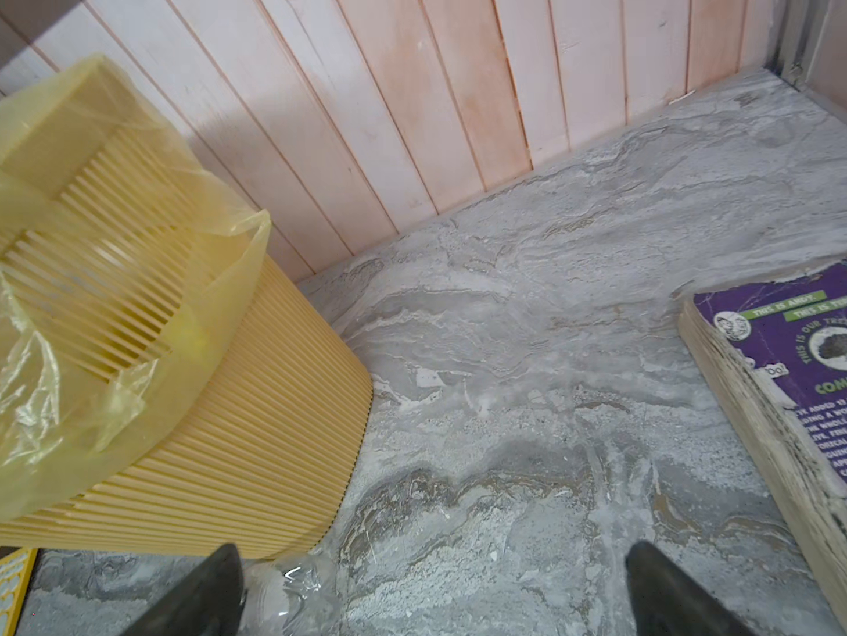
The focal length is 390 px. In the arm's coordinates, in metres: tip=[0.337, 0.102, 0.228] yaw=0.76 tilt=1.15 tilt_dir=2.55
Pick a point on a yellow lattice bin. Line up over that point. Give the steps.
Yellow lattice bin: pixel (113, 338)
Going straight down, the gripper lands at: (573, 615)
Gap right in the picture: about -0.142 m
Gap up in the picture: about 0.090 m
Picture right, in the arm's axes = (cos(yaw), sin(yaw)) = (cos(0.76), sin(0.76)) = (0.725, 0.689)
Picture up, in the arm's axes = (-sin(yaw), cos(yaw)) = (-0.689, 0.725)
Move = gap right * picture right + gap up * picture up = -0.142 * (0.725, 0.689) + 0.090 * (-0.689, 0.725) = (-0.165, -0.033) m
Goal = tip + move = (0.337, 0.102) + (-0.165, -0.033) = (0.172, 0.069) m
Distance to move = sqrt((-0.165)^2 + (-0.033)^2) = 0.168 m
Lined up before the move (within 0.02 m)? 0.168 >= 0.02, so no
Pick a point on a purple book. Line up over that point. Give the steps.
Purple book: pixel (829, 318)
Going straight down, the gripper lands at: (573, 615)
Gap right in the picture: about 0.196 m
Gap up in the picture: about 0.142 m
Picture right, in the arm's axes = (cos(yaw), sin(yaw)) = (cos(0.76), sin(0.76)) = (0.725, 0.689)
Picture up, in the arm's axes = (-sin(yaw), cos(yaw)) = (-0.689, 0.725)
Move = gap right * picture right + gap up * picture up = 0.196 * (0.725, 0.689) + 0.142 * (-0.689, 0.725) = (0.044, 0.238) m
Goal = tip + move = (0.337, 0.102) + (0.044, 0.238) = (0.381, 0.340) m
Distance to move = sqrt(0.044^2 + 0.238^2) = 0.242 m
Lined up before the move (within 0.02 m)? 0.242 >= 0.02, so no
